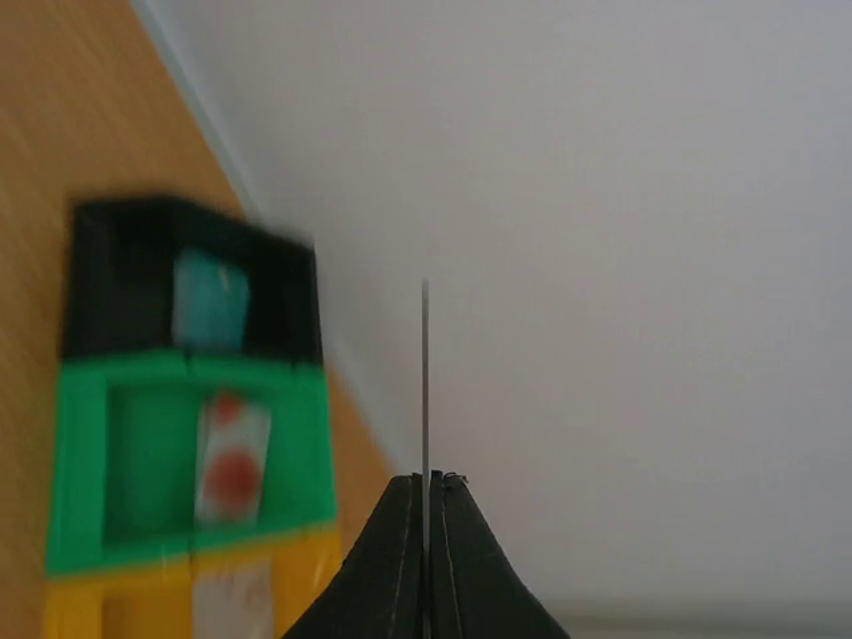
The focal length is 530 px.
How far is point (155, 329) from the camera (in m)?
0.393
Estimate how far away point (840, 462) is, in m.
0.419
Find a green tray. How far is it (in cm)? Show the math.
Pixel: (128, 409)
Edges: (54, 469), (329, 438)
Span in the image = sqrt((329 - 54)**2 + (469 - 438)**2) = 277 px
Actual span ~ 18.5 cm
Depth = focal length * actual span / span in the image = 530 * 18.5 / 277 = 35.4 cm
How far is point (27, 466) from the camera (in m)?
0.315
